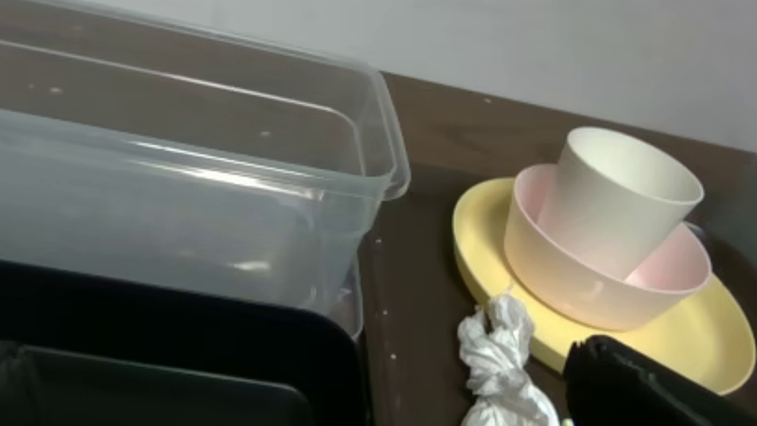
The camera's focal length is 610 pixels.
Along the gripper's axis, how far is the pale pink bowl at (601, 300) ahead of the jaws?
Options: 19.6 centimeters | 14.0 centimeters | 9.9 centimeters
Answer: 19.6 centimeters
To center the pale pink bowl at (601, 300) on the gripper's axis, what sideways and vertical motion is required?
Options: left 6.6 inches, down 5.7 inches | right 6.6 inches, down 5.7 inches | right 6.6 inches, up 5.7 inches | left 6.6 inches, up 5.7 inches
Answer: right 6.6 inches, down 5.7 inches
